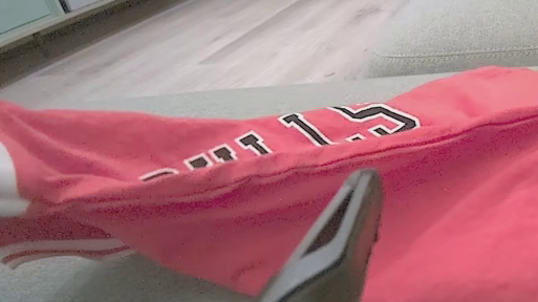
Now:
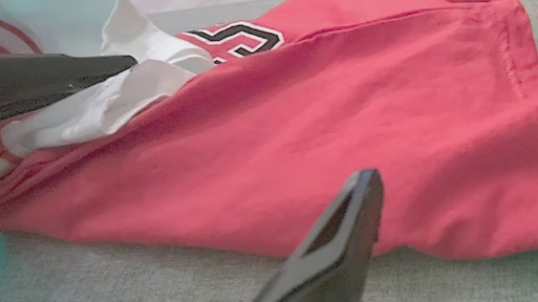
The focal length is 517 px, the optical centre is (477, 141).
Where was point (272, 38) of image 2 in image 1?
[408, 122]
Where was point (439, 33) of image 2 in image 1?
out of view
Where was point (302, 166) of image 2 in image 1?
[457, 251]
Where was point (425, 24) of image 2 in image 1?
out of view
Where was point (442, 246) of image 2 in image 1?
out of view
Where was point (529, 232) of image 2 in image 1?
out of view
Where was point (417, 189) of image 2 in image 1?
out of view
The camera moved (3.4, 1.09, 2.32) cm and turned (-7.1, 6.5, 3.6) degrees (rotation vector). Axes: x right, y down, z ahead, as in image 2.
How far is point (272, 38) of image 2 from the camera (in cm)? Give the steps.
Match in image 1: (408, 122)
Lens distortion: small
Without the rotation = (408, 122) rotated by (7.1, -6.5, -3.6) degrees = (343, 62)
Disparity in x = 343 - 272 = 71 px
Pixels from centre = 343 - 477 = -134 px
Depth = (focal length * move right - pixels from centre * move ahead) / disparity = (517 * 3.4 - (-134) * 2.32) / 71 = (1757.8 - (-310.88)) / 71 = 2068.68 / 71 = 29.1 cm
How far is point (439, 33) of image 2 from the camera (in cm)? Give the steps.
Match in image 1: out of view, so can't triangulate
Depth ~ 24.0 cm
